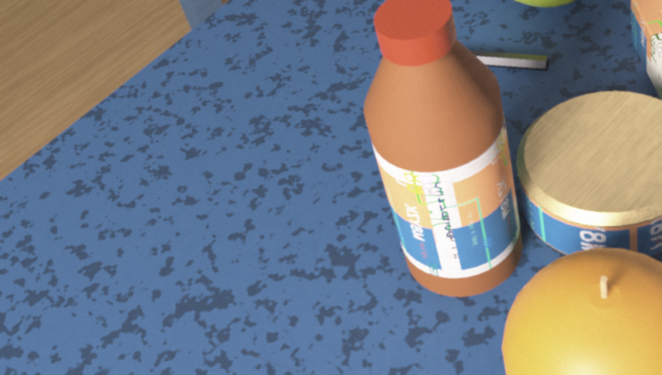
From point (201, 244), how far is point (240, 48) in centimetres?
16.1

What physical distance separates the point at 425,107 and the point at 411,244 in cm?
8.5

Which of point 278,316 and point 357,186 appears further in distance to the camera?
point 357,186

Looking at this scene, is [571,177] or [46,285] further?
[46,285]

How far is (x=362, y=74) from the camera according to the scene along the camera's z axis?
0.58 meters

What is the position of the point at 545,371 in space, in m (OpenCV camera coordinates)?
(0.077, 0.066, 0.350)

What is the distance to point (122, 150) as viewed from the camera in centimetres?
58.2

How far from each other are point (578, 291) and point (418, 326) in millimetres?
109

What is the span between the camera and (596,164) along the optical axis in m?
0.44

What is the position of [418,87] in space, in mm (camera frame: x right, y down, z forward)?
(34, -38, 374)

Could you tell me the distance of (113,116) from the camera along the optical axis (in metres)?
0.60

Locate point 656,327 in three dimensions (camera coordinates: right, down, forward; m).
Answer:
(0.114, 0.049, 0.341)

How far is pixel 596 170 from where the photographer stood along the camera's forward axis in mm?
440

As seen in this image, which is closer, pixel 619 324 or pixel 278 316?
pixel 619 324

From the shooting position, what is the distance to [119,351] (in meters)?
0.48

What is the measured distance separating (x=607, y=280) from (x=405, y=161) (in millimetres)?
92

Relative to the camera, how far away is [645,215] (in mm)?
420

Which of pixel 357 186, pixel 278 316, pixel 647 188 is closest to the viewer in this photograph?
pixel 647 188

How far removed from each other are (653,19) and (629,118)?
2.98 inches

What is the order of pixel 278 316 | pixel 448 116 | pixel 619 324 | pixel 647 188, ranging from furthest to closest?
pixel 278 316 > pixel 647 188 > pixel 448 116 > pixel 619 324

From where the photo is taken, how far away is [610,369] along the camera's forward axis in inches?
13.31

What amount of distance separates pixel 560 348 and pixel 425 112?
0.10m

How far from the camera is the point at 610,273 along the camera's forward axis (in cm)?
35.7
